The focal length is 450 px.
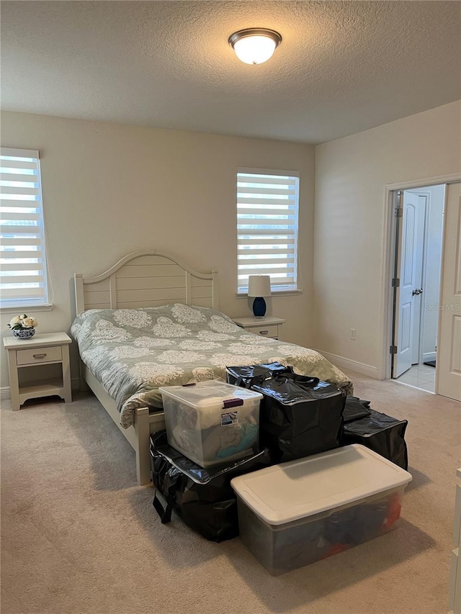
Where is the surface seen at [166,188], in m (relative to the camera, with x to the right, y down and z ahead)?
(-0.66, -1.23, 4.69)

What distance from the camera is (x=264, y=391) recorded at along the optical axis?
2291mm

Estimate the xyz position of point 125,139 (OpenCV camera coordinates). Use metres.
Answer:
(-1.03, -1.64, 4.43)

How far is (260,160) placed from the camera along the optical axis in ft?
16.9

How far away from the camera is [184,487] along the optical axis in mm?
2166

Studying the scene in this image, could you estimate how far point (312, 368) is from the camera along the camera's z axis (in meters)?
3.23

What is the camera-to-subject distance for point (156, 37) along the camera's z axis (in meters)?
2.59

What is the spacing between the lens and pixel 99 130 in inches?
170

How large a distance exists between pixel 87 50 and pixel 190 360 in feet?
6.77

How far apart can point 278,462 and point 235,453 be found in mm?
218

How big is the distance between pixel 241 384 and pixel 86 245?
2.53 meters

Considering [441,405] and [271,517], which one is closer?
[271,517]

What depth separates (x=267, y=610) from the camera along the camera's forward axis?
1739 millimetres

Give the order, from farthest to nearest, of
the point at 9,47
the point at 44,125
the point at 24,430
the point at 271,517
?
1. the point at 44,125
2. the point at 24,430
3. the point at 9,47
4. the point at 271,517

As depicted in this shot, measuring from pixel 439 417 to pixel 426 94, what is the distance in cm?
257

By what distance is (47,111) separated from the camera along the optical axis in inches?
156

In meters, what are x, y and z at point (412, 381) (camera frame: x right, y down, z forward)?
(1.88, 0.78, 4.69)

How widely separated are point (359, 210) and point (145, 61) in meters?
2.80

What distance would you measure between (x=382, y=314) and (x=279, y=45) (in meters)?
2.83

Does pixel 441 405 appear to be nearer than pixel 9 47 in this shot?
No

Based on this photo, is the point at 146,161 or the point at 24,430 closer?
the point at 24,430

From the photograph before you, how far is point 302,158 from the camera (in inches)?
213

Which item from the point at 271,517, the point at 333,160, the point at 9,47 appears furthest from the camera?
the point at 333,160
